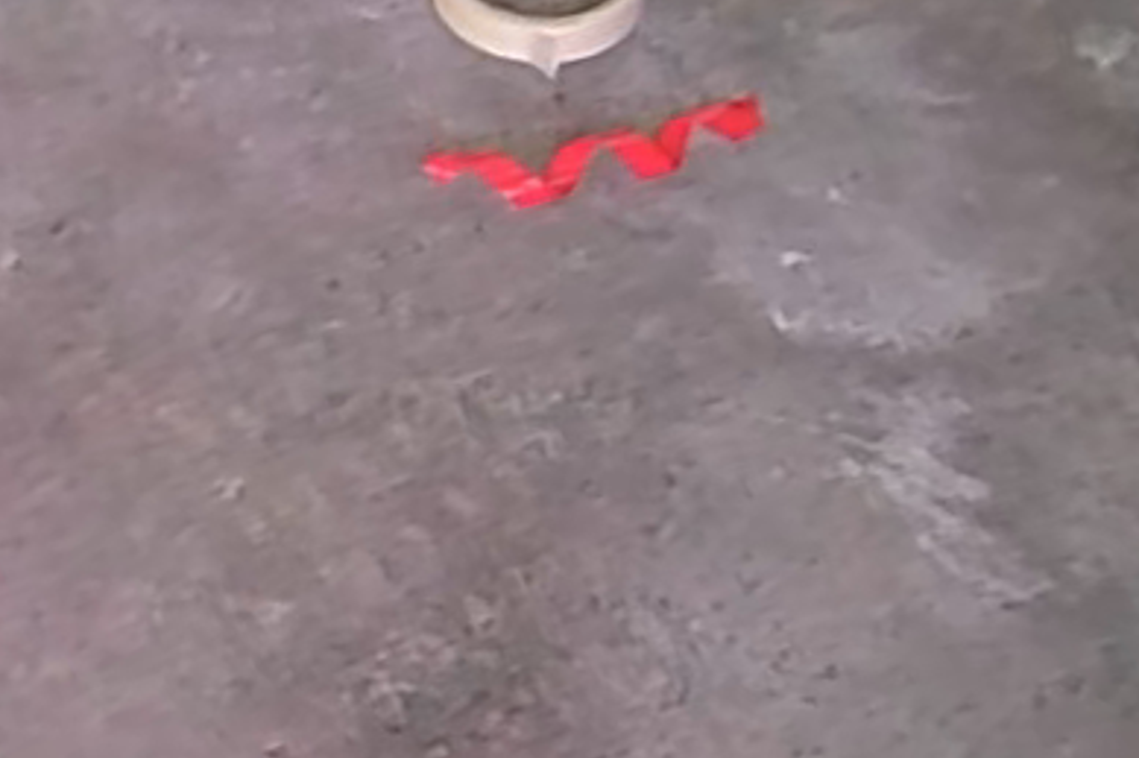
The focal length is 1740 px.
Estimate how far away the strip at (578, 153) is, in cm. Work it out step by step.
Edges: (431, 181), (764, 120)
True size ~ 12.8 cm
Size in the image = sqrt((764 - 431)**2 + (181 - 120)**2) = 339 px
Distance from the camera = focal length * true size / size in the image = 1740 * 12.8 / 339 = 65.7 cm
